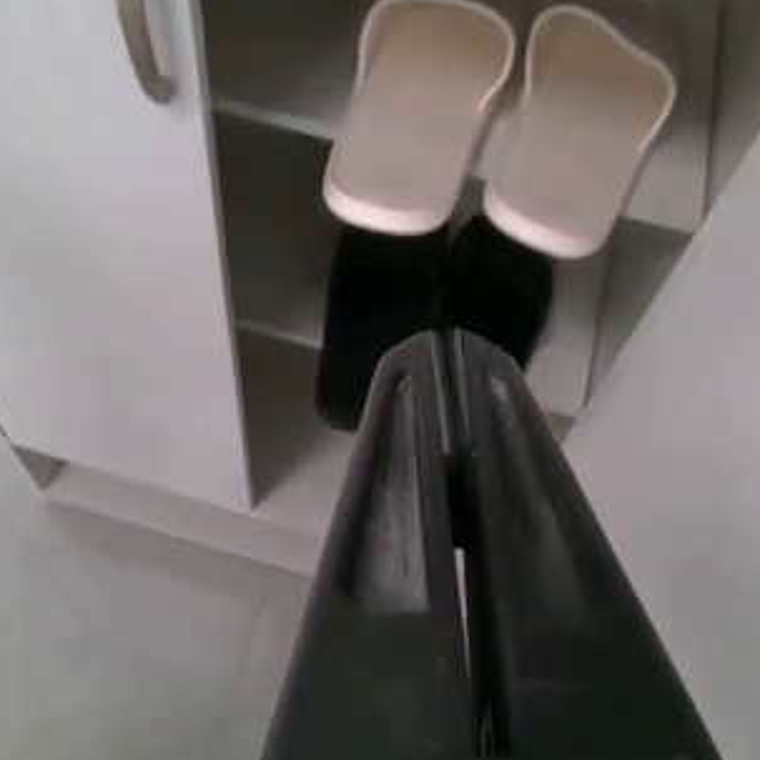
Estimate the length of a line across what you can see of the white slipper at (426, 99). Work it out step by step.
True size: about 8.5 cm
Edges: (356, 82), (490, 116)
Size in the image = sqrt((490 - 356)^2 + (116 - 82)^2) = 138 px
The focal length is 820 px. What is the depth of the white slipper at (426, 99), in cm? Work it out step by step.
Distance = focal length * true size / size in the image = 820 * 8.5 / 138 = 50.5 cm
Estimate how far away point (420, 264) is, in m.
0.693
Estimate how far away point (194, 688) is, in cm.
102.6
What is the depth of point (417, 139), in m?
0.484
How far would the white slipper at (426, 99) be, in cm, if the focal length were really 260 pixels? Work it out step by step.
Distance = focal length * true size / size in the image = 260 * 8.5 / 138 = 16.0 cm
